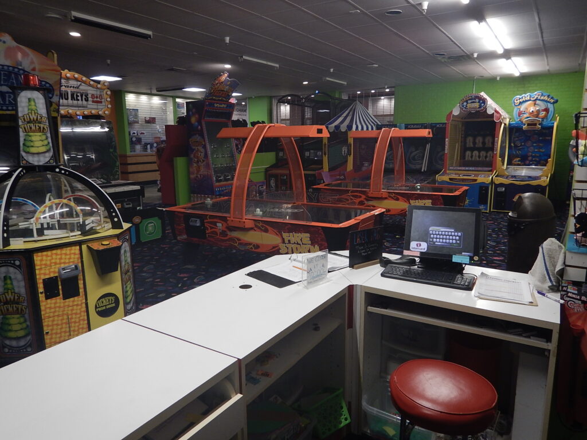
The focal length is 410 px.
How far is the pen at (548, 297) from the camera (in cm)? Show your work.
Edges: (536, 290), (563, 302)
True size parallel to the image plane ≈ 13.9 cm
Size in pixels = √((563 - 536)² + (302 - 290)²) = 30 px
Depth = focal length × true size / size in pixels = 410 × 13.9 / 30 = 190.0 cm
